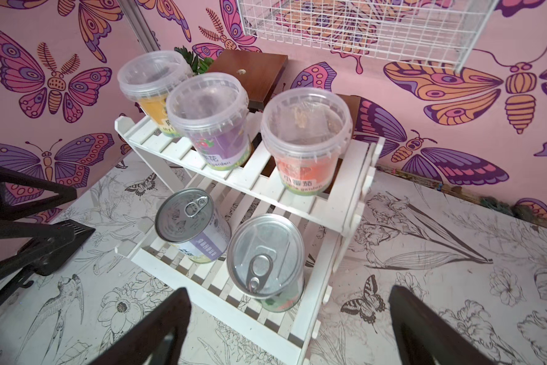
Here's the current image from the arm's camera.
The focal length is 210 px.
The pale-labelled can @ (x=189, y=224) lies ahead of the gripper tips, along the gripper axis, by 150mm.
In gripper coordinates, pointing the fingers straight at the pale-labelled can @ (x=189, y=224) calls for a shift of 130mm left and 75mm down.
